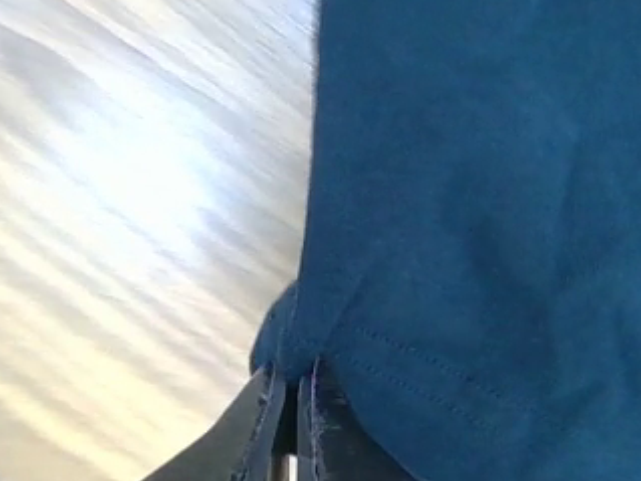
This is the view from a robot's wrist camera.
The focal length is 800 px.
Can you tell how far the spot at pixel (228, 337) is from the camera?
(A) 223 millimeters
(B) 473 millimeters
A
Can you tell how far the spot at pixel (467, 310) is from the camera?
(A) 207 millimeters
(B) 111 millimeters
A
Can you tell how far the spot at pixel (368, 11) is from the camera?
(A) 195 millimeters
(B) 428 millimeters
A
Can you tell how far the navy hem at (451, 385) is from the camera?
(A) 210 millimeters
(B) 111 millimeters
A
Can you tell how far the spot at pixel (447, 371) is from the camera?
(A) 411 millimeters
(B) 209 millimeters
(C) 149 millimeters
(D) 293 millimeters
B
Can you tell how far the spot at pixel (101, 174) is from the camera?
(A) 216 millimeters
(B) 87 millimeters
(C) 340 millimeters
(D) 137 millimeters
A
